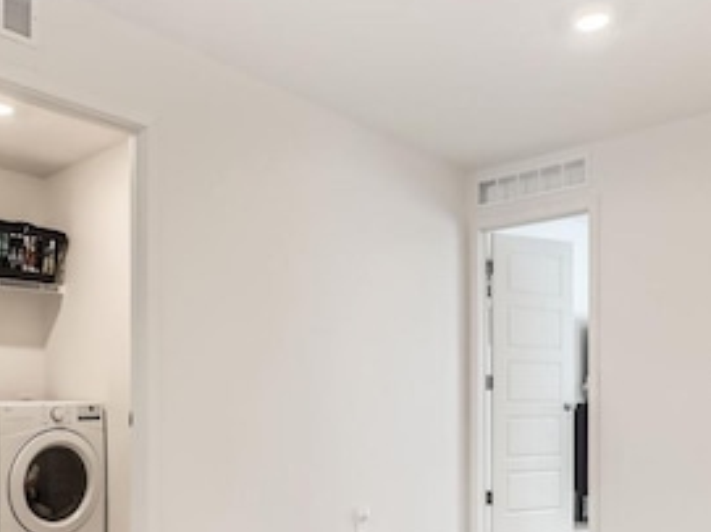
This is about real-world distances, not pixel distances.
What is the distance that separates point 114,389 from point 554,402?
2748 mm

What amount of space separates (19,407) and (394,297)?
2.05 metres

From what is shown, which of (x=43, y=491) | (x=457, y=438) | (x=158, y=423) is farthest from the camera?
(x=457, y=438)

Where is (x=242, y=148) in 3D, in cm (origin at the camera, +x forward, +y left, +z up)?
(326, 50, 48)

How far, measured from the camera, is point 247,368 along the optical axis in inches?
123

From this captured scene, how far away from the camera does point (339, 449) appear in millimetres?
3541

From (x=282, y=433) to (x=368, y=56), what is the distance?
1649mm

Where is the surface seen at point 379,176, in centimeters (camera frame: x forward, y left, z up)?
(405, -11, 44)

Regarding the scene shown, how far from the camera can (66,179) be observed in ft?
14.8

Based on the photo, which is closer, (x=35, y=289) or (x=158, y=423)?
(x=158, y=423)

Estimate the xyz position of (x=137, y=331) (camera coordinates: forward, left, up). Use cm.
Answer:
(277, 85, -26)

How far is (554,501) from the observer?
4.66 m

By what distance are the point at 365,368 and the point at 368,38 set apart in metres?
1.58

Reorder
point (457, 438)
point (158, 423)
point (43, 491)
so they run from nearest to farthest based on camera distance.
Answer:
1. point (158, 423)
2. point (43, 491)
3. point (457, 438)

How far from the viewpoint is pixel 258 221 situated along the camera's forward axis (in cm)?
329

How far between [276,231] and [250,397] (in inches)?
30.0

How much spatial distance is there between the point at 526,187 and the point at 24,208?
304 cm

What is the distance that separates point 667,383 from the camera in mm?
3800

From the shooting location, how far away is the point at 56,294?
176 inches

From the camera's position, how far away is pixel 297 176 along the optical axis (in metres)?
3.53

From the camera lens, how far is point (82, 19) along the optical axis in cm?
270

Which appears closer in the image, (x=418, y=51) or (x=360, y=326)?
(x=418, y=51)

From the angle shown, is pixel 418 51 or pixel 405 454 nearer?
pixel 418 51
